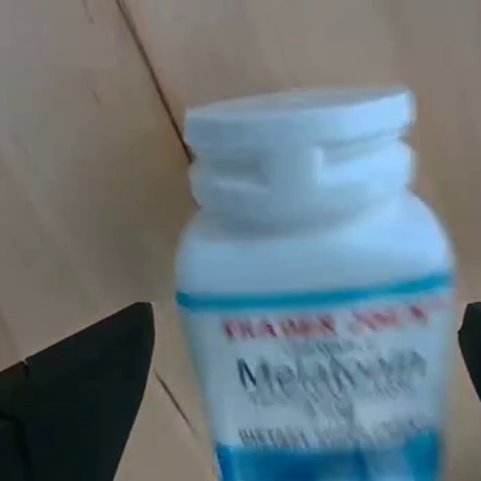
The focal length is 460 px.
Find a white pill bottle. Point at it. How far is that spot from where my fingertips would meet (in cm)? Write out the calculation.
Where the fingertips would meet: at (321, 329), depth ~ 10.9 cm
White pill bottle: at (312, 308), depth ~ 7.5 cm
Ahead = object depth - fingertip depth = 7.5 - 10.9 = -3.4 cm
Right of the fingertips ~ -0.5 cm
Down from the fingertips ~ -0.9 cm
Total distance = sqrt(ahead**2 + right**2 + down**2) = sqrt((-3.4)**2 + (-0.5)**2 + (-0.9)**2) = 3.6 cm
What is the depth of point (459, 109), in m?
0.11
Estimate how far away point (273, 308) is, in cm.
7.5
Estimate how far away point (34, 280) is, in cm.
12.3
